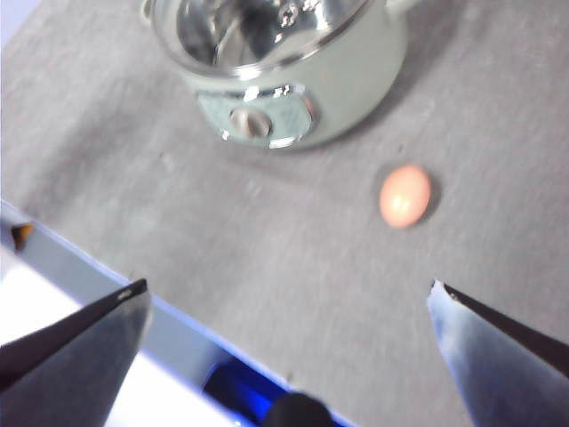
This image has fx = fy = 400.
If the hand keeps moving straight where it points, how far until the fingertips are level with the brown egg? approx. 22.9 cm
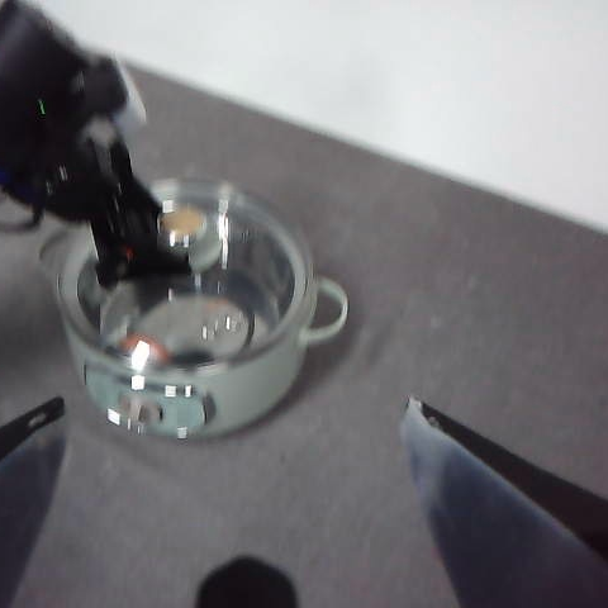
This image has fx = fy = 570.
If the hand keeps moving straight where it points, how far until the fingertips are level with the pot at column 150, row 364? approx. 30.0 cm
